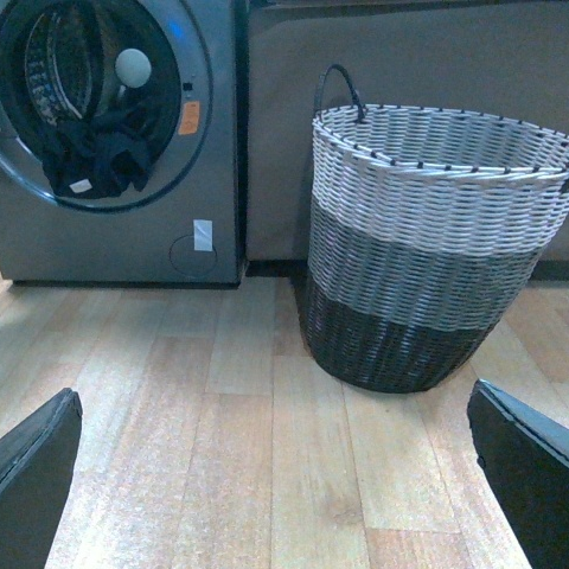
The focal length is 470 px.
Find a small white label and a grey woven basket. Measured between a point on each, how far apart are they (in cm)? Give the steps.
Small white label: pixel (204, 225), depth ≈ 109.3 cm
Grey woven basket: pixel (439, 204), depth ≈ 65.6 cm
Offset in the image plane ≈ 34.7 cm
Depth offset = 109.3 - 65.6 = 43.7 cm
Distance = √(offset in the image plane² + depth offset²) = √(34.7² + 43.7²) = 55.8 cm
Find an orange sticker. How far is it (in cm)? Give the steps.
Pixel: (191, 113)
Edges: (189, 102), (189, 134)
Apparent span = 134 - 102 = 32 px
Physical span ≈ 6.2 cm
Distance from the camera = focal length × physical span / apparent span = 470 × 6.2 / 32 = 91.1 cm
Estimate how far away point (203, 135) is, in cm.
97.5
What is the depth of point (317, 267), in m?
0.872
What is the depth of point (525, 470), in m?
0.084
